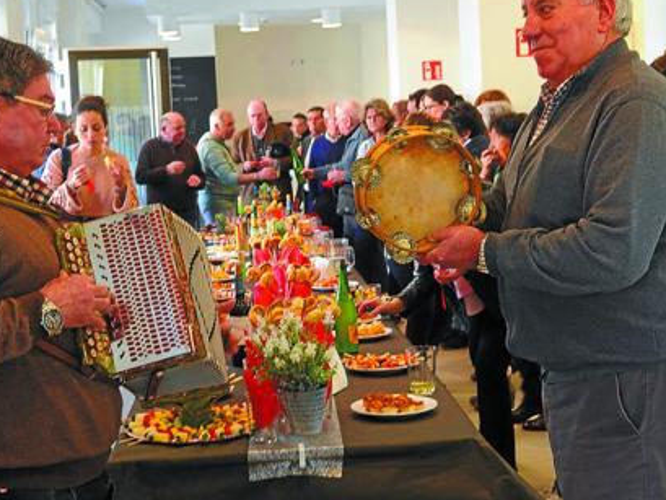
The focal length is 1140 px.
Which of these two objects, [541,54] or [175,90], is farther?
[175,90]

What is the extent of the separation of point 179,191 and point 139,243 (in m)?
7.08

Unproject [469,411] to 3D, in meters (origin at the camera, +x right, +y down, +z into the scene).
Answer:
(0.71, 0.84, 5.98)

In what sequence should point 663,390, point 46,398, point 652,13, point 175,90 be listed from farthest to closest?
point 175,90 > point 652,13 > point 663,390 > point 46,398

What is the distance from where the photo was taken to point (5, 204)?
1.93m

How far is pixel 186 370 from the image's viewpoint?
2029 mm

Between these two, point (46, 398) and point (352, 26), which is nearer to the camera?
point (46, 398)

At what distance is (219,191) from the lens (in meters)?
9.59

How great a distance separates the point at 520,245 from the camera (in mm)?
2277

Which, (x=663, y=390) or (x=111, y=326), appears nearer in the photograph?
(x=111, y=326)

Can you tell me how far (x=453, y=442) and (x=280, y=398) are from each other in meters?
0.41

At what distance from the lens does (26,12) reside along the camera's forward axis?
12545mm

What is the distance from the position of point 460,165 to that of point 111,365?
3.03 ft

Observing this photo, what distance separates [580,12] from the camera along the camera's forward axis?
231 cm

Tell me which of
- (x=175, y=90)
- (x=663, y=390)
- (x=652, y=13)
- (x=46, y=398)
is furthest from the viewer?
(x=175, y=90)

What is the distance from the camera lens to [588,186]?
7.34 feet

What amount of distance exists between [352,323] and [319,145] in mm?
6446

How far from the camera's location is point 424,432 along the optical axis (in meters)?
2.69

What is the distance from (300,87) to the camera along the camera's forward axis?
72.5 ft

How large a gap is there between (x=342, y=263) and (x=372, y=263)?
3.80m

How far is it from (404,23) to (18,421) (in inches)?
466

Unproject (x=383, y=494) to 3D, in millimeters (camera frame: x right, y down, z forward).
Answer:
(115, 559, 2613)

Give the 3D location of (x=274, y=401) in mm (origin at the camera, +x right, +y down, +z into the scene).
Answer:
(-137, 355, 2664)
